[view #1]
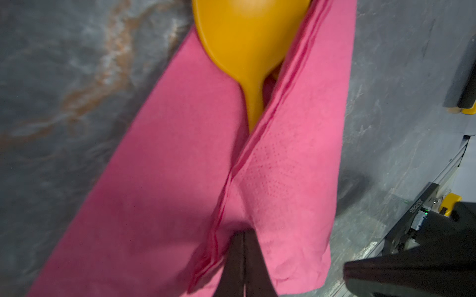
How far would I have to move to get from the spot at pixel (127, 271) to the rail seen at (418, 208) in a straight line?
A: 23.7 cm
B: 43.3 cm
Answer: B
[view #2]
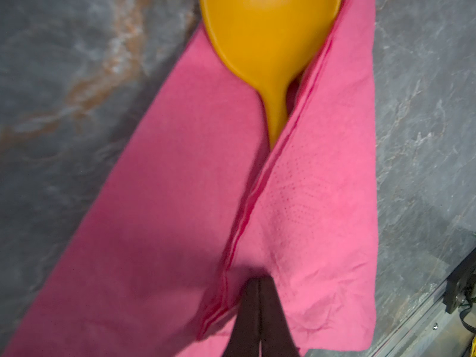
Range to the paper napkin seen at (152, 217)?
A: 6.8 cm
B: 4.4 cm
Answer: A
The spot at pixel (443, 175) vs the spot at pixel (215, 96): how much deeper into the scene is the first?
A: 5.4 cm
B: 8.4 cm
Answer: B
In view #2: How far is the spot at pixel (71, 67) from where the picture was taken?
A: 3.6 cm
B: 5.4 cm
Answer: B
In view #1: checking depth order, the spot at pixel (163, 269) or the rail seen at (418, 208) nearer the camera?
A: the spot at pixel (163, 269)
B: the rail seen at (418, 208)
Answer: A
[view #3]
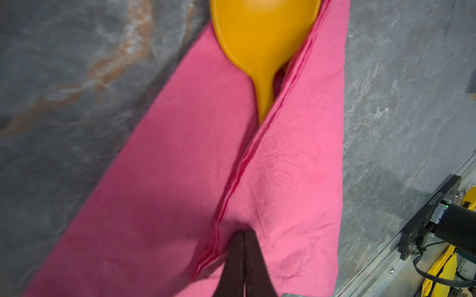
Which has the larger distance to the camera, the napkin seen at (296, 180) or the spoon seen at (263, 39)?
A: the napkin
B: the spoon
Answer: A
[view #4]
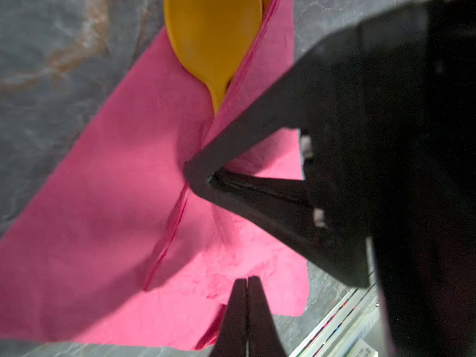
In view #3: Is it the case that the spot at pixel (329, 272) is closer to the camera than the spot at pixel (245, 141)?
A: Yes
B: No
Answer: B
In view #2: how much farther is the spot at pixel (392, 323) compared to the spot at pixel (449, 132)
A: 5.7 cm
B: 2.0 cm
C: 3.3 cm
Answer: A
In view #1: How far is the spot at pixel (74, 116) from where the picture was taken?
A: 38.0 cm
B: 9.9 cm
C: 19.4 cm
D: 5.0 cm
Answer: D
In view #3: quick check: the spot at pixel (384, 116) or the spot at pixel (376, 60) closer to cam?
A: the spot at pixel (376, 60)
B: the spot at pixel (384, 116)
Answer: A
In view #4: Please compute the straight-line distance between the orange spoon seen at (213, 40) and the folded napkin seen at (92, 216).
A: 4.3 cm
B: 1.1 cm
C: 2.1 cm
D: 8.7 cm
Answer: D
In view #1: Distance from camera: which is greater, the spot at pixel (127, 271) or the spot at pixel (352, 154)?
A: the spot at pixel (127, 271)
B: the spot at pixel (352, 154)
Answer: B
